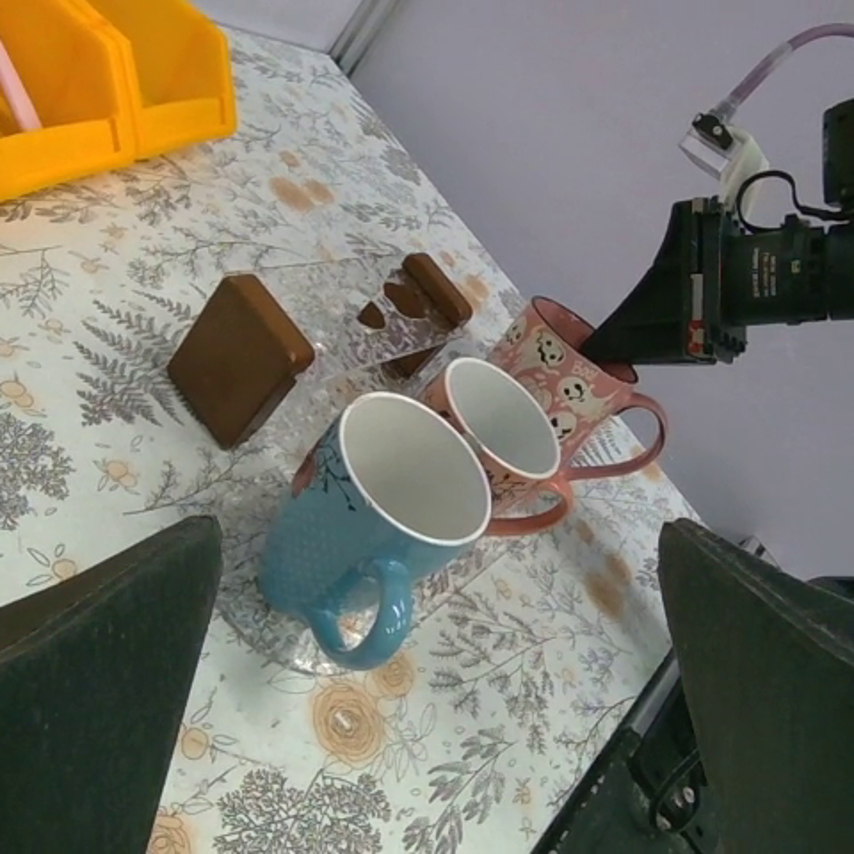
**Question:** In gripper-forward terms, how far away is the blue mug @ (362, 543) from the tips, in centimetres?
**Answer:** About 8.7 cm along the axis.

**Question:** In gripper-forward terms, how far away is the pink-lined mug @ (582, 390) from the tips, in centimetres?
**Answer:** About 24.5 cm along the axis.

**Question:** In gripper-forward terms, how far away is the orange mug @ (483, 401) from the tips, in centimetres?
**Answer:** About 21.5 cm along the axis.

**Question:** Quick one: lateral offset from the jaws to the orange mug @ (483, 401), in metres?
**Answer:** Close to 0.019 m to the right.

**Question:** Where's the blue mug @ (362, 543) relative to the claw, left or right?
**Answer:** left

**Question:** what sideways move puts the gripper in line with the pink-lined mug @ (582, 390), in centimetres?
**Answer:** Roughly 8.2 cm to the right.

